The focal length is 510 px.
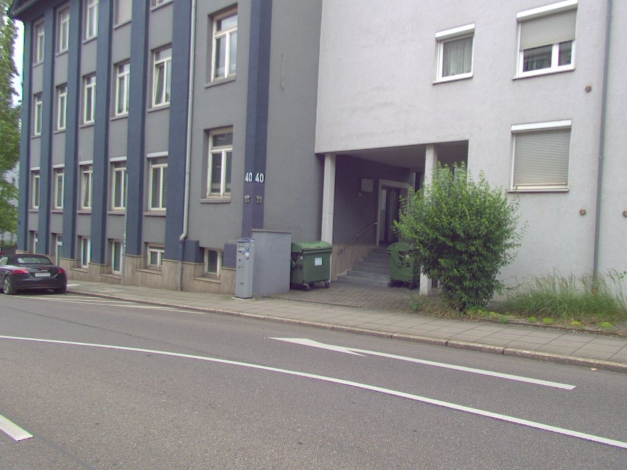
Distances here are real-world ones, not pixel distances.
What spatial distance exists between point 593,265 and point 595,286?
64.7 inches

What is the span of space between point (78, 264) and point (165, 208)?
8.20 m

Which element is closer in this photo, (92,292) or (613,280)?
(613,280)

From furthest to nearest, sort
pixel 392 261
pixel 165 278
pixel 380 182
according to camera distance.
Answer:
pixel 380 182 → pixel 165 278 → pixel 392 261

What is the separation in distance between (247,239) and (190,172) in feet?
13.8

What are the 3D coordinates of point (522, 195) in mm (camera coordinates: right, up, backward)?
(5019, 915, -12095)

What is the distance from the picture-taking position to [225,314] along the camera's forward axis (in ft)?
40.7

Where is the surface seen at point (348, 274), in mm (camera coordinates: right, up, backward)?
(1252, -1391, -18280)

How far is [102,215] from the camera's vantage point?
21.6 meters

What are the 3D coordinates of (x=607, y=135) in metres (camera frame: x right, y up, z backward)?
(6.47, 2.12, -11.00)

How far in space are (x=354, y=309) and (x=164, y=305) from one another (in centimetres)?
553

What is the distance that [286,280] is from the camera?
1526 centimetres

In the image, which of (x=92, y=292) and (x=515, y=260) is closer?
(x=515, y=260)

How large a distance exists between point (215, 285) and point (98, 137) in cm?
1012

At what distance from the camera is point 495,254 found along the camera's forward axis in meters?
10.4

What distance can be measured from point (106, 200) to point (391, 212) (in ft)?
39.0

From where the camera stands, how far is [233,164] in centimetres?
1589

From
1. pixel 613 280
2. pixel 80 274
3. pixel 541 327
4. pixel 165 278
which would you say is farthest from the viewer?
pixel 80 274

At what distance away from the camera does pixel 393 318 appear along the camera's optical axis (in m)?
10.8

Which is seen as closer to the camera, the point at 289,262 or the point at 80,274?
the point at 289,262

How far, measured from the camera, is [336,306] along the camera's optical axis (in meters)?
12.7

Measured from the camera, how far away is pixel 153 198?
1992cm

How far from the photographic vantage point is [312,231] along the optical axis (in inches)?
673
